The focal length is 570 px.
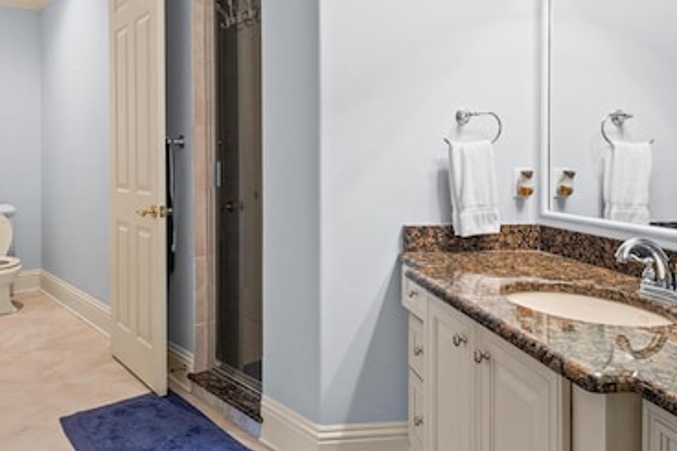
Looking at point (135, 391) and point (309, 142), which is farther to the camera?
point (135, 391)

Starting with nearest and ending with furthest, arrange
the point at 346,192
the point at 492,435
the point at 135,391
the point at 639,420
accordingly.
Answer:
the point at 639,420 < the point at 492,435 < the point at 346,192 < the point at 135,391

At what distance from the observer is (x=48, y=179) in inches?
178

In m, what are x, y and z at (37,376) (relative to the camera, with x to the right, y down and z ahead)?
(-1.62, 0.80, 3.00)

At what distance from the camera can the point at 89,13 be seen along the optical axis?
12.1ft

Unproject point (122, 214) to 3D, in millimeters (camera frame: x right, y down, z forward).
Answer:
(-1203, -65, 3055)

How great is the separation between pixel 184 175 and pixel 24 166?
8.31 feet

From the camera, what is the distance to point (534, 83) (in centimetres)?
217

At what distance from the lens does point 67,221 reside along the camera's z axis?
13.9ft

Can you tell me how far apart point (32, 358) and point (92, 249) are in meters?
0.86

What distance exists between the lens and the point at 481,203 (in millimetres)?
2075

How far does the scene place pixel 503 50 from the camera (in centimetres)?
212

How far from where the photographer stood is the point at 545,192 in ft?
7.19

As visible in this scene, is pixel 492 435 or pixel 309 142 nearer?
pixel 492 435

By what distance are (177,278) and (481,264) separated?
1726 mm

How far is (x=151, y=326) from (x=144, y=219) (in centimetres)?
53

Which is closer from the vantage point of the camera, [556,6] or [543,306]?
[543,306]

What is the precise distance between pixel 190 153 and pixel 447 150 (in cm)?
134

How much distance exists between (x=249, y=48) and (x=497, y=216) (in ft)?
4.72

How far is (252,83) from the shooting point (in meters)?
2.74

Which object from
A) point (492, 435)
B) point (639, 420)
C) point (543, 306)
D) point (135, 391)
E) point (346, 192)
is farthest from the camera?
point (135, 391)

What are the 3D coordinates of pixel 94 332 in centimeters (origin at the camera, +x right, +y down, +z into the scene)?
(-164, 71, 376)

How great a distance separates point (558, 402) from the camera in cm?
112
